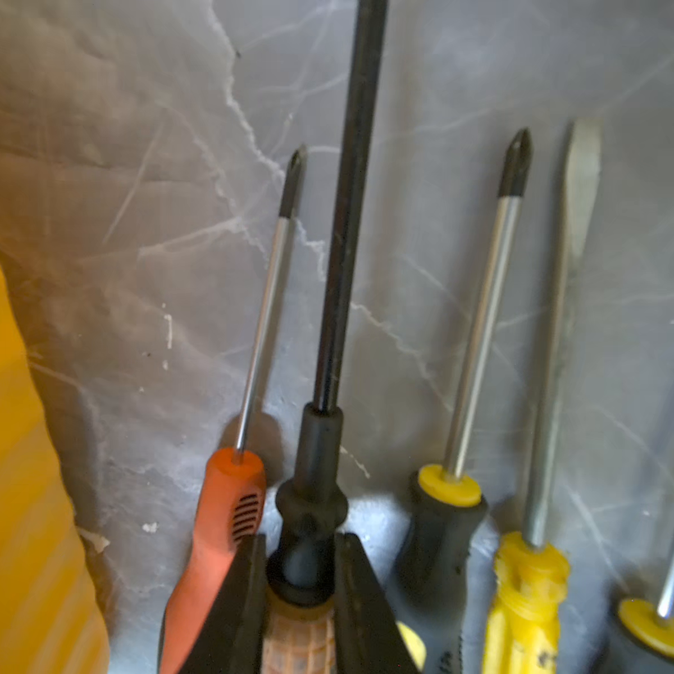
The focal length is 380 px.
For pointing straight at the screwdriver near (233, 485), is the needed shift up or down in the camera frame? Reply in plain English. The gripper, to aim squarely at the screwdriver near (233, 485), must move in the image up.
